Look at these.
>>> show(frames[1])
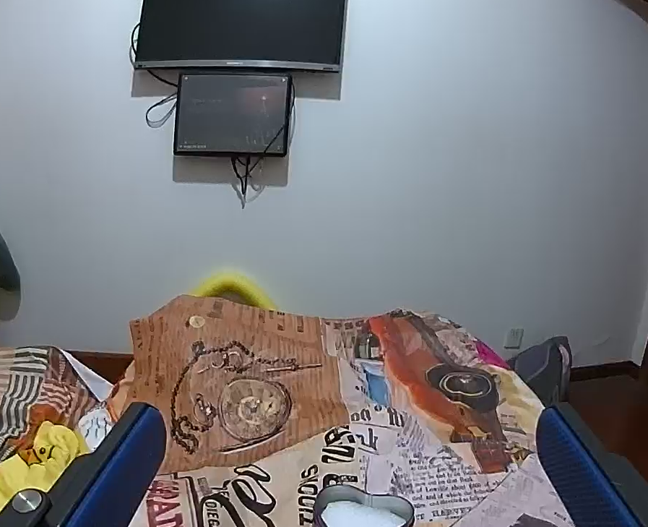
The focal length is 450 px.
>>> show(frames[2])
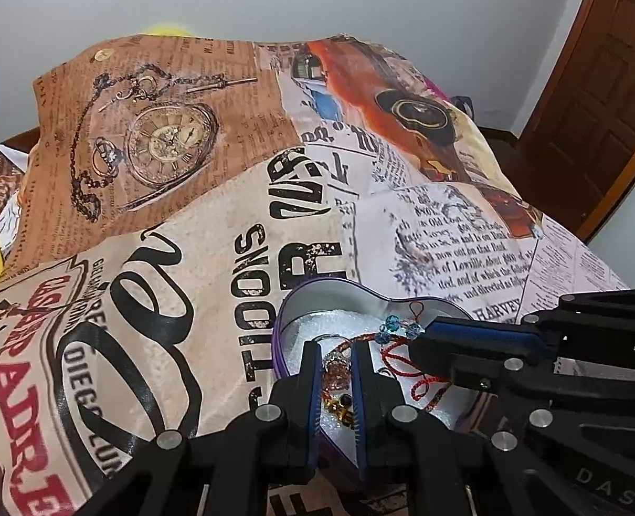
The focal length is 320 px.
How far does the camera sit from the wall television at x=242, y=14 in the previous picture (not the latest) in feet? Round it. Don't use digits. four feet
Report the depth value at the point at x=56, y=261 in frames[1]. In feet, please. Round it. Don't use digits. five feet
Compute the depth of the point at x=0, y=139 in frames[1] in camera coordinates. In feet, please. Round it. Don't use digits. four feet
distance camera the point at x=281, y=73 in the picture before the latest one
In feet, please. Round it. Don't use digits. five feet
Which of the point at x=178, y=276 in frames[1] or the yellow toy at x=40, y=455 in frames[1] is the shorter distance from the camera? the yellow toy at x=40, y=455 in frames[1]
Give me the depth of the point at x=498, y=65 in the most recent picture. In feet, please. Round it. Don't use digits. five feet
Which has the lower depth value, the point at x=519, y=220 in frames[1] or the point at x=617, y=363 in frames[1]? the point at x=519, y=220 in frames[1]
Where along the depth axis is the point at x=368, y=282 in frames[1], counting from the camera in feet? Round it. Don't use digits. six feet
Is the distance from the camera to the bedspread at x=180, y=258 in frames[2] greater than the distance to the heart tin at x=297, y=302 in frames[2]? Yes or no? yes
